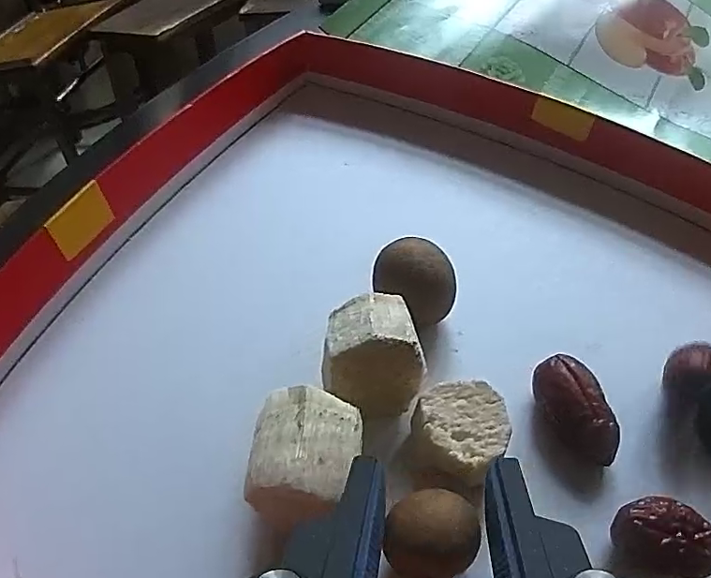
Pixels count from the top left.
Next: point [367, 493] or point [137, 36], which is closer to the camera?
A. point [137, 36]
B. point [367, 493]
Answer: B.
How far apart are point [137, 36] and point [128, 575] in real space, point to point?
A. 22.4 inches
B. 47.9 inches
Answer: B.
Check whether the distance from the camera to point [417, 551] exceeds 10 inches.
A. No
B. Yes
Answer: A.
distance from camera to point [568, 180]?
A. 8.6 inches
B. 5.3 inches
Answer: A.
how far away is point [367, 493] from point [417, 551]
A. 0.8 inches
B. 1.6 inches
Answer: A.
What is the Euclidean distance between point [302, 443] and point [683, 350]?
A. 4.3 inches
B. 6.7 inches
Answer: A.
